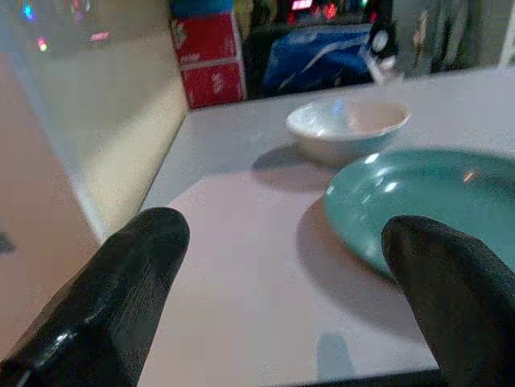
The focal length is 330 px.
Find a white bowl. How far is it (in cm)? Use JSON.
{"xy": [317, 125], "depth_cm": 49.6}
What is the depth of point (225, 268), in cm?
30.3
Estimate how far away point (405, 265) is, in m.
0.092
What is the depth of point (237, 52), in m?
0.808
